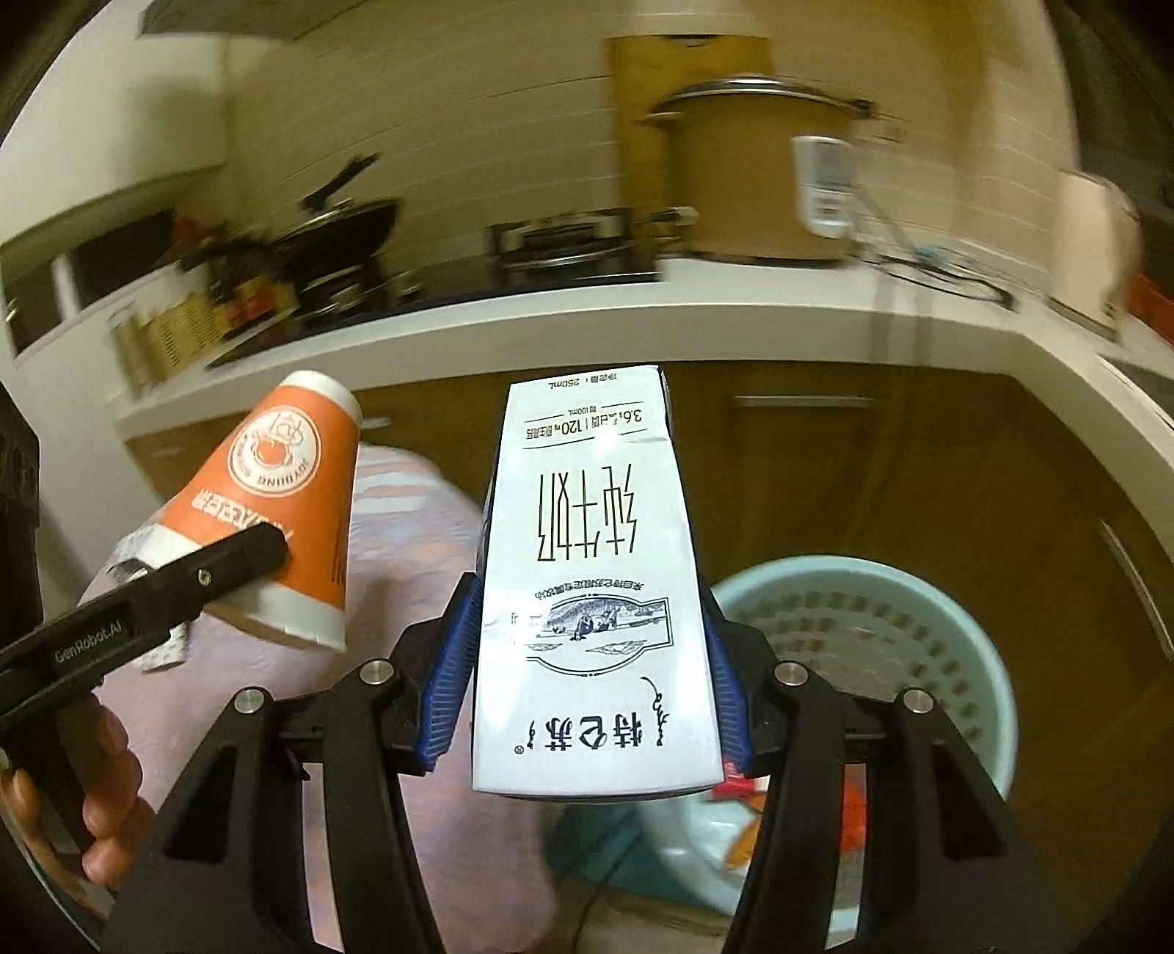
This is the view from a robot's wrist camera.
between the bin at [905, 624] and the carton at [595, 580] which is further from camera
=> bin
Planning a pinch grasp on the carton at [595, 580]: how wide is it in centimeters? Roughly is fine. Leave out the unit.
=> 5
